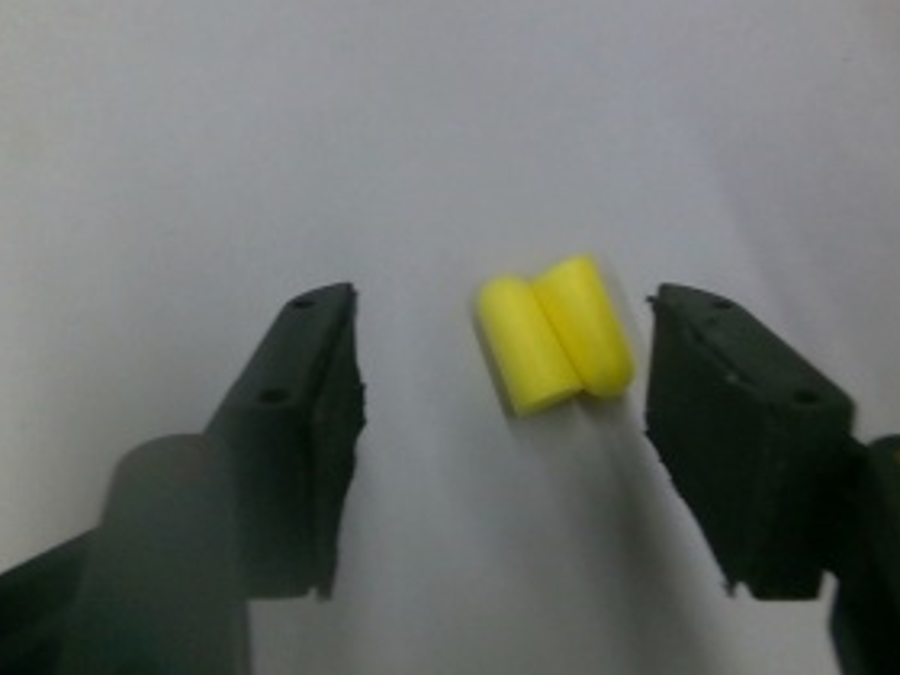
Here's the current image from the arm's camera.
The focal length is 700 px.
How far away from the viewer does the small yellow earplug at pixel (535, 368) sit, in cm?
12
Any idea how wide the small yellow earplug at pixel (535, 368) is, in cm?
1
